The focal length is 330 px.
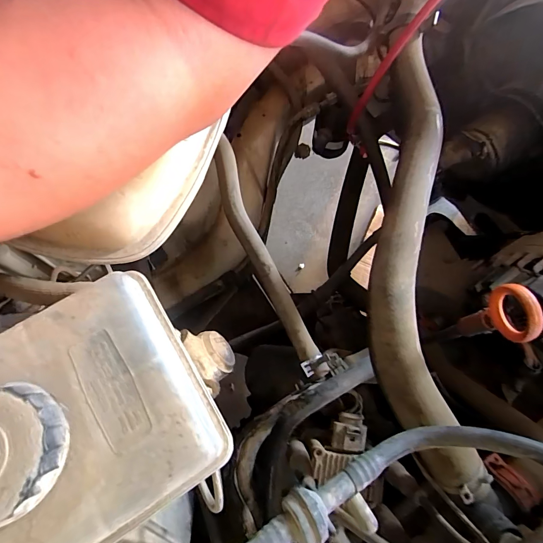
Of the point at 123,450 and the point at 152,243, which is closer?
the point at 123,450

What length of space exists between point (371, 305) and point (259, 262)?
0.439 feet

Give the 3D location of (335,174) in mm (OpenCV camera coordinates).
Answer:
(221, -336, 1145)

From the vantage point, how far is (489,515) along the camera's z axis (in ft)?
0.822

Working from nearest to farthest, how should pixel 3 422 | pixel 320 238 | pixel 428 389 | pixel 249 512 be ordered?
pixel 3 422, pixel 428 389, pixel 249 512, pixel 320 238

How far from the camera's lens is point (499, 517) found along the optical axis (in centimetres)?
24.9

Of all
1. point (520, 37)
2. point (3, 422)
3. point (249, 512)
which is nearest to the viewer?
point (3, 422)

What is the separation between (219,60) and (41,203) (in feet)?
0.330

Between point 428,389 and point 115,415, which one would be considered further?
point 428,389

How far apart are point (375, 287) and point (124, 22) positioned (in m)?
0.250

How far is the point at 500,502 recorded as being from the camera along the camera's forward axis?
26.8cm

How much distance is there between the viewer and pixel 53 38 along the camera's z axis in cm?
12.0

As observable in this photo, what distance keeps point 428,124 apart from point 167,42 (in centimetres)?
33.2

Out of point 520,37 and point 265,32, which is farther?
point 520,37

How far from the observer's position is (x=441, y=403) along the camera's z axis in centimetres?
26.2

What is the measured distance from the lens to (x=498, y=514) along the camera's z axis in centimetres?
25.1

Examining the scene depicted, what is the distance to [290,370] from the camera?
1.424ft

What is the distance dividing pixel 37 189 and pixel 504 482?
0.388m

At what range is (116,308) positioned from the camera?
155mm

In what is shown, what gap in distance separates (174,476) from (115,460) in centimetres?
2.5

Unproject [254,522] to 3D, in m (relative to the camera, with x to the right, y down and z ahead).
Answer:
(-0.016, 0.245, 0.325)

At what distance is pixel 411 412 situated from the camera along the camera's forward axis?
258 millimetres

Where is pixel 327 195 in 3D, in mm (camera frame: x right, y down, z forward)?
(192, -259, 1134)
